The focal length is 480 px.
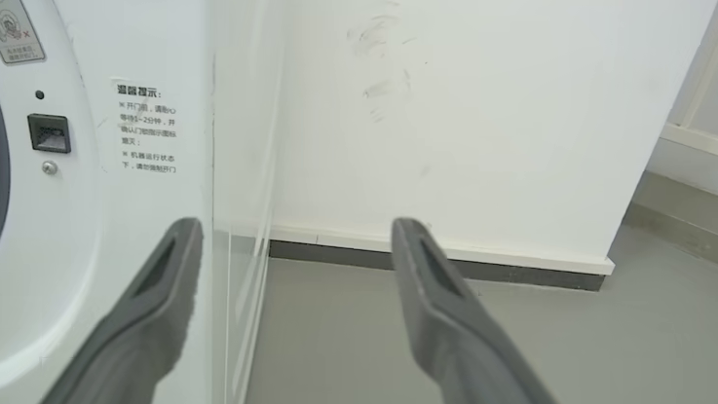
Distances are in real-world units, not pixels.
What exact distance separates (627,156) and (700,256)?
1.627ft

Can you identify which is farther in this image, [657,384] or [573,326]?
[573,326]

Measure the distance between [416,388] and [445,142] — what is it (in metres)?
0.43

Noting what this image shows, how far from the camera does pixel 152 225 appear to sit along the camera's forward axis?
0.27 metres

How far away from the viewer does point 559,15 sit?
0.82 m

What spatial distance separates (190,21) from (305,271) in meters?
0.81

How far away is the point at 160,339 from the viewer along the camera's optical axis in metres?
0.08

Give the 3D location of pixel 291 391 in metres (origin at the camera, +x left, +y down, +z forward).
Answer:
(0.102, 0.288, 0.717)

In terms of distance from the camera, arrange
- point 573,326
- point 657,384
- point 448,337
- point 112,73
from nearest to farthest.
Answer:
point 448,337
point 112,73
point 657,384
point 573,326

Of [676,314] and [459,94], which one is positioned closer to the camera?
[459,94]

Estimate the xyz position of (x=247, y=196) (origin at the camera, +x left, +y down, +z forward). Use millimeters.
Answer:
(100, -6, 421)

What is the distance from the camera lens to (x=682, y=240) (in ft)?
4.20

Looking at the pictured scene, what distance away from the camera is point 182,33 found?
22.0cm

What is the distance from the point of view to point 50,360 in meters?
0.31

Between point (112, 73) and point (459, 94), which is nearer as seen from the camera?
point (112, 73)

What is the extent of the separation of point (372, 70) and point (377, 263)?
1.312ft

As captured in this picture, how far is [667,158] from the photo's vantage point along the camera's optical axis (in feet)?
4.87

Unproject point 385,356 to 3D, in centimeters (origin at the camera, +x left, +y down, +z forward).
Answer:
(-4.2, 25.7, 81.0)

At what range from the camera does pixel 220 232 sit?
0.29 meters

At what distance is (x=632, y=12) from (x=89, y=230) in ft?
2.87

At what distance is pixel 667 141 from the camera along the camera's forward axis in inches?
57.34

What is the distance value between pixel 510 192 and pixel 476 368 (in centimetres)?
92.3

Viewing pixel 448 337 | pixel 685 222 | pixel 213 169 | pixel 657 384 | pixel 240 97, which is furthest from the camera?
pixel 685 222
